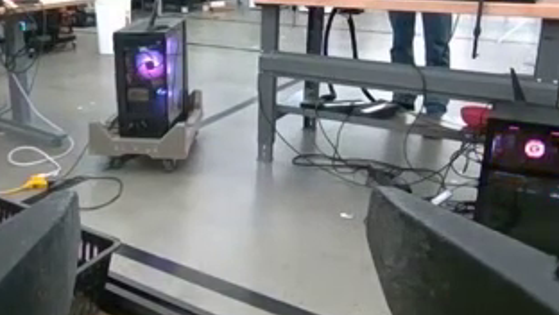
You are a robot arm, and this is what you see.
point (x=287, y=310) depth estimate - 1.62m.
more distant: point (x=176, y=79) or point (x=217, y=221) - Point (x=176, y=79).
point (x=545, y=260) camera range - 0.08m.
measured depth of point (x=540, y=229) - 2.02m.
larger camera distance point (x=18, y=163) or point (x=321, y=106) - Point (x=321, y=106).
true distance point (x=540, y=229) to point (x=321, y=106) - 1.11m.
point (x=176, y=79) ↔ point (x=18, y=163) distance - 0.78m.
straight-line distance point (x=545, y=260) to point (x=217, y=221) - 2.00m.
